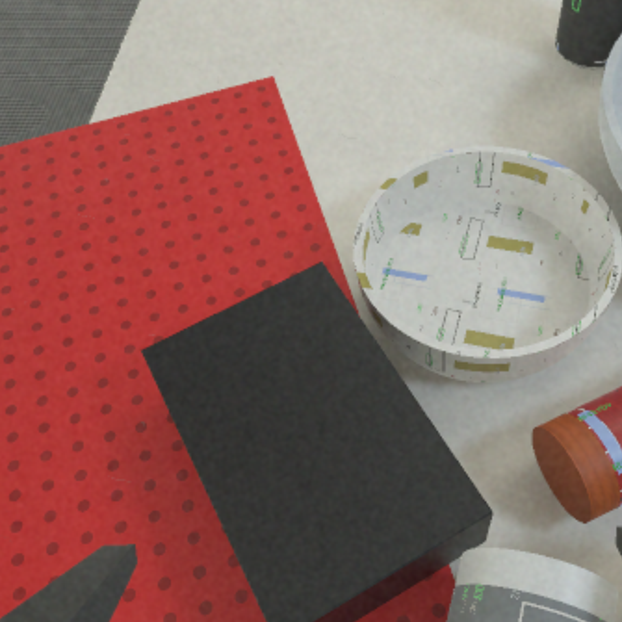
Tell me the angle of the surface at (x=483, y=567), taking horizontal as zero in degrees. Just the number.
46
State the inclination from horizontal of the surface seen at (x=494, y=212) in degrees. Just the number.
1
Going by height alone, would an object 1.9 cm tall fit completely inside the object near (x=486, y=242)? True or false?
true
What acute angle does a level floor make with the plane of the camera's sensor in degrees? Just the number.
34
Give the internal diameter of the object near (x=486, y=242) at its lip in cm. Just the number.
13.6
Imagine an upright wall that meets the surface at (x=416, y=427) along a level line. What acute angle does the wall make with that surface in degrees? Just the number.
90
